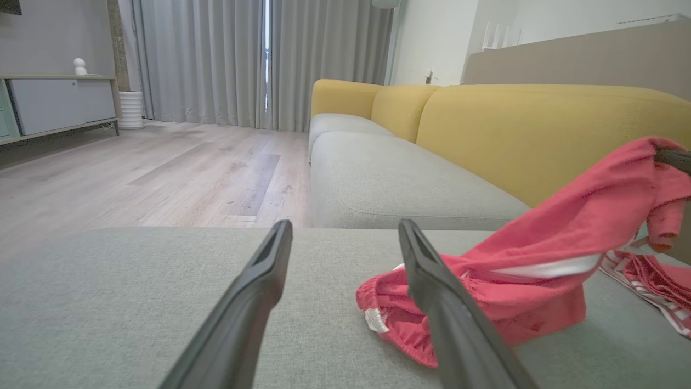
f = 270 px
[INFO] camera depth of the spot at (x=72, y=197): 1.17 m.
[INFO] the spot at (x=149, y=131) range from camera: 2.61 m.
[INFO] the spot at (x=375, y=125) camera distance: 2.10 m.
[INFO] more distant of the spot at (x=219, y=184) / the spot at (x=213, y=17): The spot at (x=213, y=17).
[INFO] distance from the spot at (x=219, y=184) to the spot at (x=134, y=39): 2.76 m.
